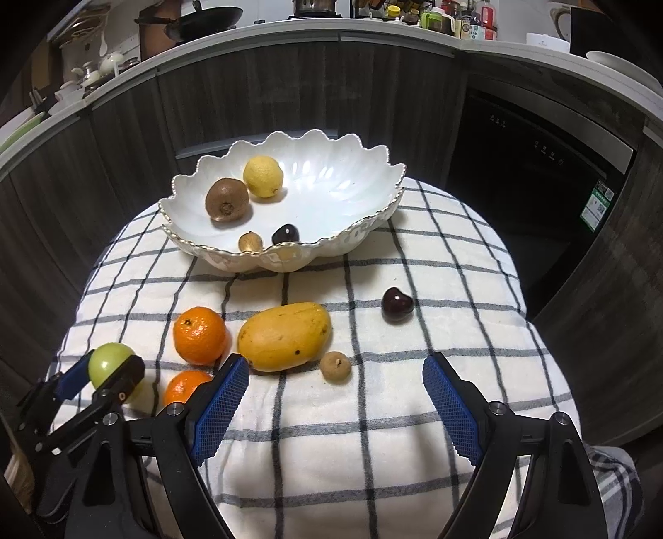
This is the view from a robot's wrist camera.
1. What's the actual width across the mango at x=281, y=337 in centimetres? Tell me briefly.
The estimated width of the mango at x=281, y=337 is 4.6 centimetres.
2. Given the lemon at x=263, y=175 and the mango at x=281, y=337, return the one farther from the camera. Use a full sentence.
Of the lemon at x=263, y=175 and the mango at x=281, y=337, the more remote from the camera is the lemon.
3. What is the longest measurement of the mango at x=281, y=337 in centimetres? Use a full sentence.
The true length of the mango at x=281, y=337, not its pixel size, is 7.2 centimetres.
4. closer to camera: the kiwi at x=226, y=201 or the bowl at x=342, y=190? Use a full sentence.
Checking the kiwi at x=226, y=201 against the bowl at x=342, y=190, the one with less depth is the kiwi.
